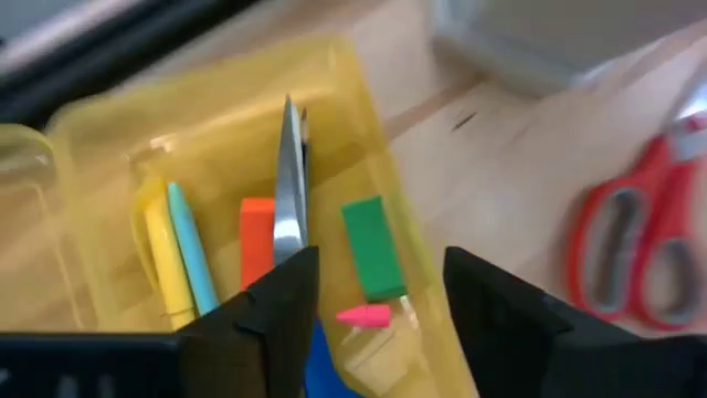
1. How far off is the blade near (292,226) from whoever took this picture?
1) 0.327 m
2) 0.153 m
2
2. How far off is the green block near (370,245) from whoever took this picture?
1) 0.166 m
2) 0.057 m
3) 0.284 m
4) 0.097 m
1
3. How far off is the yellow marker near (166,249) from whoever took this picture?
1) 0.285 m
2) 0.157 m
2
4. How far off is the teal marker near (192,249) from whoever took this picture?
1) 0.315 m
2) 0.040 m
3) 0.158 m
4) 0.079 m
3
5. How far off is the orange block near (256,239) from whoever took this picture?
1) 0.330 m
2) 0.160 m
2
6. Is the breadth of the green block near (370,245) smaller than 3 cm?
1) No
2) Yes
2
